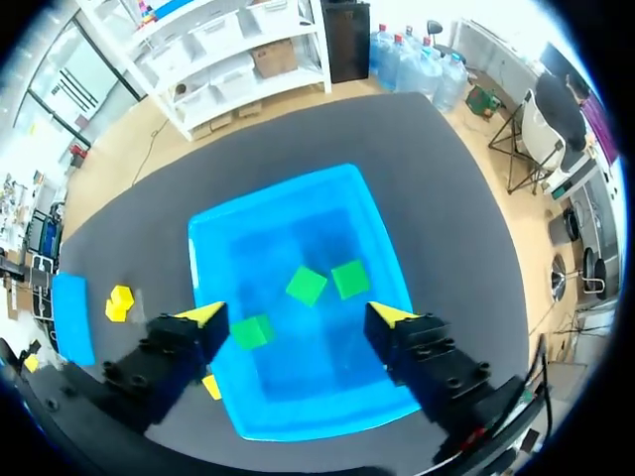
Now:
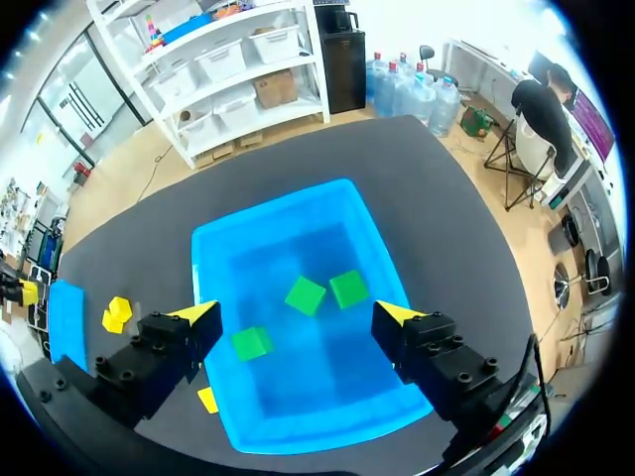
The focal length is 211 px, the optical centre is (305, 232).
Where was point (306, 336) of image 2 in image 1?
[306, 325]
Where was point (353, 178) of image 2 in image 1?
[357, 163]
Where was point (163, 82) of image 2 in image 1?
[156, 57]
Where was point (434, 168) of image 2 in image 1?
[441, 152]
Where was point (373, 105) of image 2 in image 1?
[376, 76]
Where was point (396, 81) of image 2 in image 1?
[401, 54]
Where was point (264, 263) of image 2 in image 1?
[264, 249]
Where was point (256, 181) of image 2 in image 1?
[254, 161]
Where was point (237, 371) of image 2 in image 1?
[240, 360]
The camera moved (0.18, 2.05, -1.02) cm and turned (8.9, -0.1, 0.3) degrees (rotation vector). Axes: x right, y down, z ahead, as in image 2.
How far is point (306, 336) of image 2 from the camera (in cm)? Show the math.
Same point in image 1: (306, 325)
Lens distortion: too large to triangulate
Depth by eye ~ 19.9 cm
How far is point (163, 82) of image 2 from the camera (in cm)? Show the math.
Same point in image 1: (156, 57)
Lens distortion: too large to triangulate
Depth by eye ~ 80.1 cm
